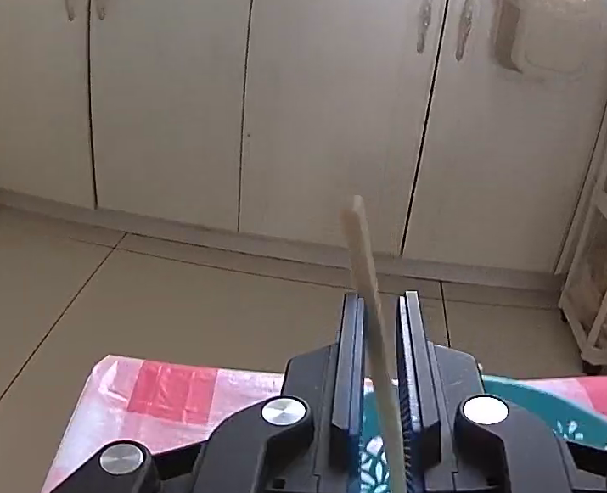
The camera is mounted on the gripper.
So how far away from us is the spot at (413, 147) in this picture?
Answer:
About 1.045 m.
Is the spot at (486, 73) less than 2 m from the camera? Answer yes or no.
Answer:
Yes.
